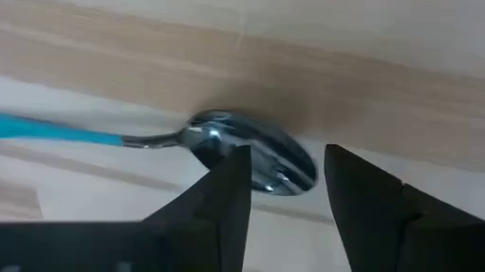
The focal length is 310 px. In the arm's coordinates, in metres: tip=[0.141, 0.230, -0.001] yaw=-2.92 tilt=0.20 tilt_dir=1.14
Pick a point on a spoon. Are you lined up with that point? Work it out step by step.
Spoon: at (272, 156)
Spot straight below the gripper: (289, 155)
Offset right in the image ≈ -0.006 m
Offset up in the image ≈ 0.000 m
Image right, in the arm's axes = (cos(yaw), sin(yaw)) = (cos(-2.92), sin(-2.92)) = (-0.976, -0.220)
Image up, in the arm's axes = (-sin(yaw), cos(yaw)) = (0.220, -0.976)
Move = offset right × image right + offset up × image up = -0.006 × (-0.976, -0.220) + 0.000 × (0.220, -0.976) = (0.006, 0.001) m
Goal = tip + move = (0.141, 0.230) + (0.006, 0.001) = (0.147, 0.231) m
Distance to move = √(0.006² + 0.001²) = 0.006 m
Lined up (within 0.02 m)? 0.006 < 0.02, so yes
